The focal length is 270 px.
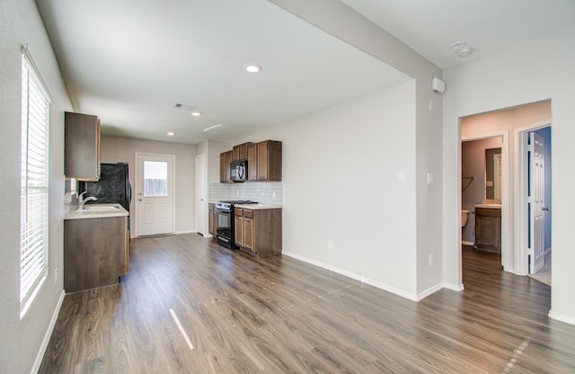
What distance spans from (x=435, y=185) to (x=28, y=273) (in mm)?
3753

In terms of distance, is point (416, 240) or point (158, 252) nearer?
point (416, 240)

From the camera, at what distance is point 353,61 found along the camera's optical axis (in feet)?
8.22

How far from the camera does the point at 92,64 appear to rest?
8.44 feet

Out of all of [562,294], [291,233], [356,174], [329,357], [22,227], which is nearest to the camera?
[22,227]

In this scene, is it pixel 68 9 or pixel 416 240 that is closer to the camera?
pixel 68 9

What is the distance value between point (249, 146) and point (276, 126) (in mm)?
728

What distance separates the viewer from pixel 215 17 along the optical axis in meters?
1.89

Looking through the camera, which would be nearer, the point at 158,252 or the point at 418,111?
the point at 418,111

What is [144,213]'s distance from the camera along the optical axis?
6562 mm

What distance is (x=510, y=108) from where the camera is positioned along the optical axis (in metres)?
2.81

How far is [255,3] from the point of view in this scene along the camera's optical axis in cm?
173

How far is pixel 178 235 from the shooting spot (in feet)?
21.9

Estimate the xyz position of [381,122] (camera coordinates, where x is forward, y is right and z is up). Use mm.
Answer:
(3260, 1133, 776)

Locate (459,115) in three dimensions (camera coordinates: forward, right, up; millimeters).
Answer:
(3156, 2011, 835)

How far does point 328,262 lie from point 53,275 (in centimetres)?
315

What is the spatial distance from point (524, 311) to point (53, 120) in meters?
4.79

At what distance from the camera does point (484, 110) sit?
2.95 m

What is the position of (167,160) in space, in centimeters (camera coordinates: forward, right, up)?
(692, -307, 68)

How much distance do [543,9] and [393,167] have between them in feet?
5.74

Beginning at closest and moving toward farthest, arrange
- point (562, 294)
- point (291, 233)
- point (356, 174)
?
point (562, 294) < point (356, 174) < point (291, 233)

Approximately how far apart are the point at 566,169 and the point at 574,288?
1.05 meters

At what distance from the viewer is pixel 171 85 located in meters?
3.12
